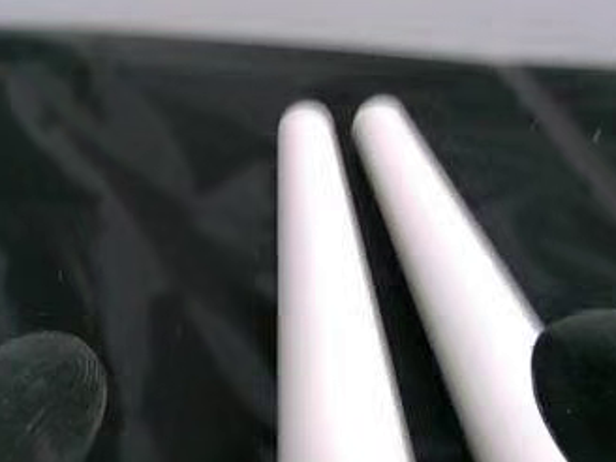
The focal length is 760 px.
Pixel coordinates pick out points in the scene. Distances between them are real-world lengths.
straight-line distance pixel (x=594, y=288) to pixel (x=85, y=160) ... 8.3 inches.
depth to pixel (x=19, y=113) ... 13.7 inches.
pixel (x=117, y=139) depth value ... 13.3 inches.
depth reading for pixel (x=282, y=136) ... 12.8 inches.
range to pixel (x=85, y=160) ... 12.5 inches.
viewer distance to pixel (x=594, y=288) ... 11.6 inches.
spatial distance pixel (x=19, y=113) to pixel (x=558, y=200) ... 9.9 inches.
